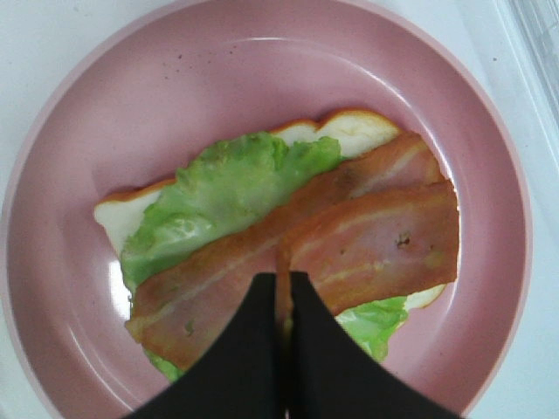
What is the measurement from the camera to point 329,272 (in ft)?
0.538

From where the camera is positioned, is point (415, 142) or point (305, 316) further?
point (415, 142)

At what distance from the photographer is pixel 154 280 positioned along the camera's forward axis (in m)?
0.158

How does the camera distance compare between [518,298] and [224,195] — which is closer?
[224,195]

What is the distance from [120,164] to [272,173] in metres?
0.064

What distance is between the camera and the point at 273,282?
0.109 meters

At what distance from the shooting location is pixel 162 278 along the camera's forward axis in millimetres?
158

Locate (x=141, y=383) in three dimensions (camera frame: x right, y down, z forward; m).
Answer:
(-0.059, 0.084, 0.188)

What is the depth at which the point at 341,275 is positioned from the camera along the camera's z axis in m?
0.165

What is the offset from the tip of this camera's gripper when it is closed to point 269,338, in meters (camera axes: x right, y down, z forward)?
(-0.002, -0.003, -0.036)

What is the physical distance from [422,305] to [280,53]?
0.406 ft

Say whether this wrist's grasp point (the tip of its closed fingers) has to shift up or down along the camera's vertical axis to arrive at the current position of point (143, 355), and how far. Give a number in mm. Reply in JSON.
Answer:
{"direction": "down", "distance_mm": 39}

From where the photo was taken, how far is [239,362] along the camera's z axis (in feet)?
0.246

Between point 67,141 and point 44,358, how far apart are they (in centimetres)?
8.2

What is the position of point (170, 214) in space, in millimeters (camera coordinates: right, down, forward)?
(-40, 9, 161)

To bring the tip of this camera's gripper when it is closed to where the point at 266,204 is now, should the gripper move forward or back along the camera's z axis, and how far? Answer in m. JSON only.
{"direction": "forward", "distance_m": 0.044}

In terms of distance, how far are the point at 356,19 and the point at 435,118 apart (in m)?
0.056

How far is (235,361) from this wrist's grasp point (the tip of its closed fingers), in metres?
0.046

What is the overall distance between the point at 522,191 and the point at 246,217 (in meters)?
0.115

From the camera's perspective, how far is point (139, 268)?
0.161 metres

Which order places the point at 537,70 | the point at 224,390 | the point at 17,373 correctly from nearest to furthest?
the point at 224,390, the point at 17,373, the point at 537,70

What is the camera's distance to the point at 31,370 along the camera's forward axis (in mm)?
157

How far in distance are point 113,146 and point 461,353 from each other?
17.9cm

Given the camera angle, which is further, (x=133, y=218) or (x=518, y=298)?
(x=518, y=298)

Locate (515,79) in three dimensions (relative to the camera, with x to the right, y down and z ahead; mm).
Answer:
(116, -54, 213)

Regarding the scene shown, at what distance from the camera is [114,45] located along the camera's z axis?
0.152 meters

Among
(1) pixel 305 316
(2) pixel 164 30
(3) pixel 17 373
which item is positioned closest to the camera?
(1) pixel 305 316
